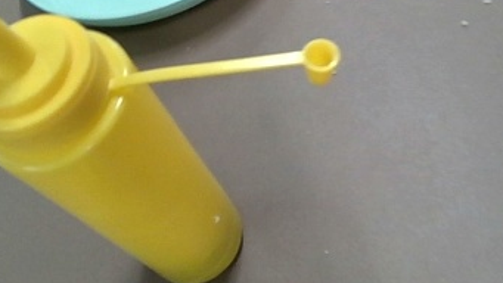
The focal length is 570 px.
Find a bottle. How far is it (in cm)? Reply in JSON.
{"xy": [106, 154], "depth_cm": 15.7}
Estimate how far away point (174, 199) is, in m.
0.196
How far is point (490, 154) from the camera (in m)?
0.268
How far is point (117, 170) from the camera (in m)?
0.164
